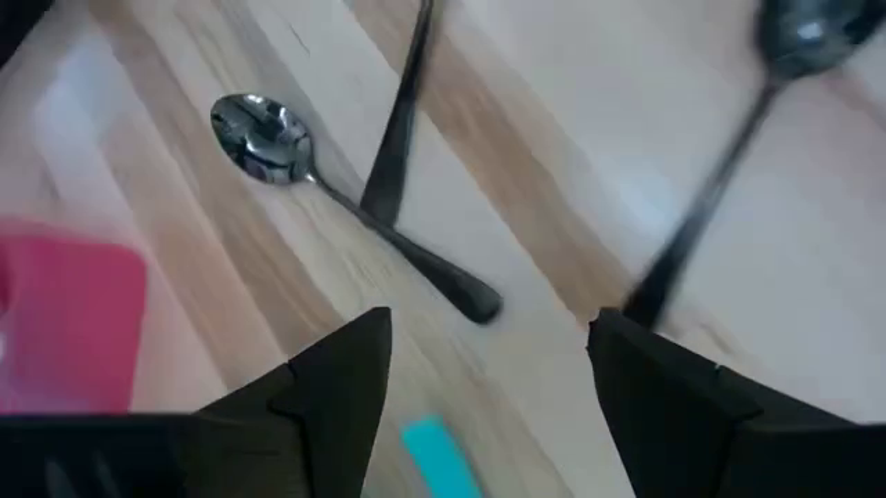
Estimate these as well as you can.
From the camera's view, the dark spoon near [813, 32] is located, with respect to the hand, on the right.
With the camera unmoved, the horizontal direction the shiny silver spoon near [263, 136] must move in to be centred is right.
toward the dark spoon near [813, 32], the camera-relative depth direction for the shiny silver spoon near [263, 136]: closer
In this shot, the vertical image direction of the shiny silver spoon near [263, 136] with respect to the dark spoon near [813, 32] is down.
